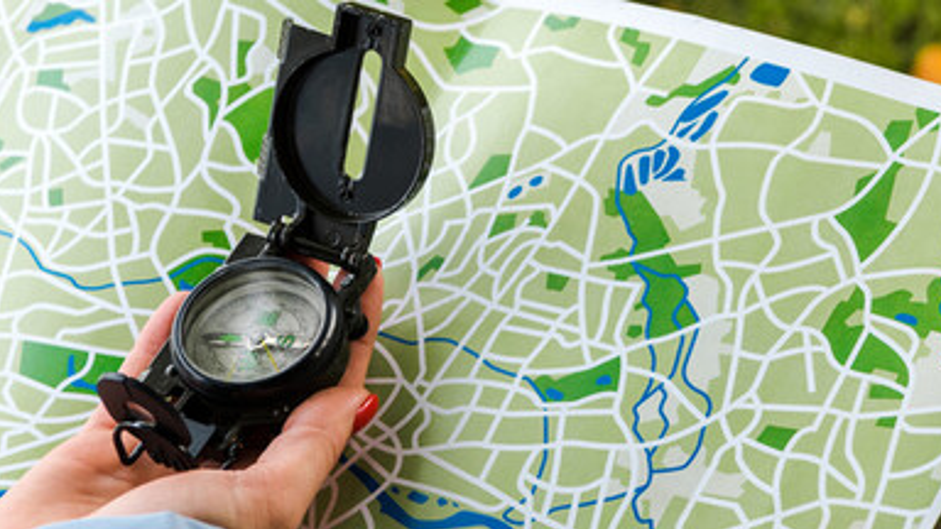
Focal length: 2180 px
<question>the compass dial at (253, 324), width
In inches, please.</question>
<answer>about 1.8 in</answer>
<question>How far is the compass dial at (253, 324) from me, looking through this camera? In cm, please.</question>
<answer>about 68.7 cm</answer>
